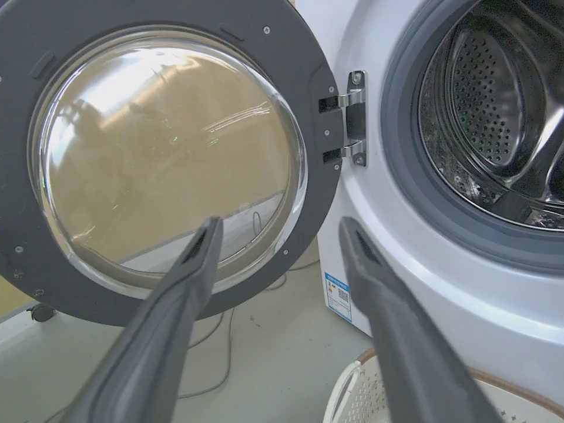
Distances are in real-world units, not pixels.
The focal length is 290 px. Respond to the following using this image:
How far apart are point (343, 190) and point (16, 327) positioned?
1.005 m

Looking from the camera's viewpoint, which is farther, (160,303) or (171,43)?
(171,43)

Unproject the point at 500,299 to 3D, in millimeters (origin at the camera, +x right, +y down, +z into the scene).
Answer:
(285, 115, 373)

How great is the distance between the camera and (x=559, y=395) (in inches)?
13.48

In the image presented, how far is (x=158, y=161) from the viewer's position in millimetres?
308

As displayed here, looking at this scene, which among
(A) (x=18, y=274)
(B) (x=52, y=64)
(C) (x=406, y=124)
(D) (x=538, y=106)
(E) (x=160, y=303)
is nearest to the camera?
(E) (x=160, y=303)

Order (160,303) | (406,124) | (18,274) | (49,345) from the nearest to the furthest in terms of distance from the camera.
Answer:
(160,303) < (18,274) < (406,124) < (49,345)

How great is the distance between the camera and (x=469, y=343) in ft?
1.366

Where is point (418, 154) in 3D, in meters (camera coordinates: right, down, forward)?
(0.203, -0.085, 0.431)

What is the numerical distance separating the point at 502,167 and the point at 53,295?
84.5 cm

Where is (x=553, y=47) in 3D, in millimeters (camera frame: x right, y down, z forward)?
(487, -295, 498)

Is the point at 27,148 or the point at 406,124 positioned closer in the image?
the point at 27,148

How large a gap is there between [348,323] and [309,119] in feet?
1.675

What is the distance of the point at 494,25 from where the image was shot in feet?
1.807

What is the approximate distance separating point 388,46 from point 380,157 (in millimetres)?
147

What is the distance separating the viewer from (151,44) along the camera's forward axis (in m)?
0.275

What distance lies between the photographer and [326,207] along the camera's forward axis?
0.446 metres

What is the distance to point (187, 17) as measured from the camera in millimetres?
284

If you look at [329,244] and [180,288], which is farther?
[329,244]

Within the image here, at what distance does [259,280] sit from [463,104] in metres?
0.611

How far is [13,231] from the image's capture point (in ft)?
0.949

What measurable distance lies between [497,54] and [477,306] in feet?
1.664

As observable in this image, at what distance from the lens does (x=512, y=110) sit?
1.921 feet
